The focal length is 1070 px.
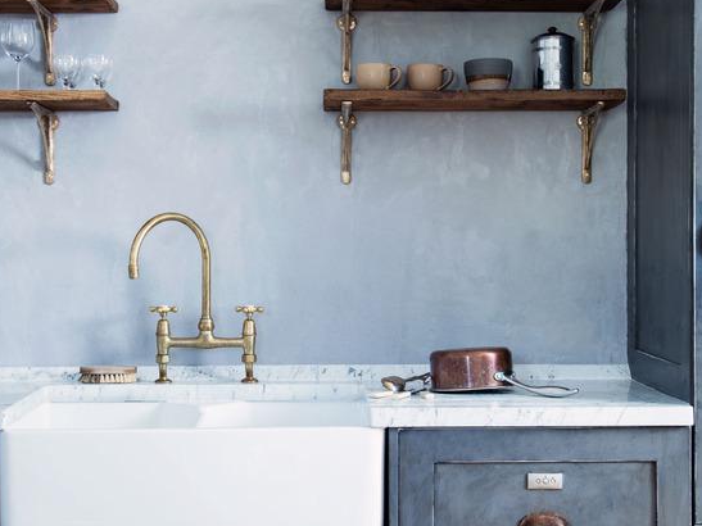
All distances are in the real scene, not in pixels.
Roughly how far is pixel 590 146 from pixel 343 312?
0.77m

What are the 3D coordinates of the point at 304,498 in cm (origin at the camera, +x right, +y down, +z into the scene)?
(-10, 49, 222)

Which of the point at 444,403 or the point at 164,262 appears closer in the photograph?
the point at 444,403

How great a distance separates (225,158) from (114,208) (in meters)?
0.31

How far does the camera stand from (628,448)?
2250mm

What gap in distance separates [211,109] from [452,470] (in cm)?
114

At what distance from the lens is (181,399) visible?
2.68 m

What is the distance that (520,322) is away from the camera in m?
2.80

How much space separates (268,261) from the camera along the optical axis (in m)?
2.79

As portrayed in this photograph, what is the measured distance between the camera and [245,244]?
278 cm

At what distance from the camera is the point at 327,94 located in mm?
2576

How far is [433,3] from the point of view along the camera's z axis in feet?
8.74

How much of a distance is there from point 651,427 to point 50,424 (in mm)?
1409

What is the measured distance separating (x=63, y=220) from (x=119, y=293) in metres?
0.24

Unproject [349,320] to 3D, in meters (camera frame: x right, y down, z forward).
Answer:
(0.00, 0.15, 2.80)

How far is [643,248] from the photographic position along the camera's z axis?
2.65m

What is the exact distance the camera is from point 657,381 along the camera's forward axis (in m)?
2.52

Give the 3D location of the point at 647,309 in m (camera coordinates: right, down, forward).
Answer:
(0.72, 0.11, 2.61)

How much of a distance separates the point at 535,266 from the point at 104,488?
1.24 meters

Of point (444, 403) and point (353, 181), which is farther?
point (353, 181)

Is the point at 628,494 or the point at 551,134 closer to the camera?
the point at 628,494
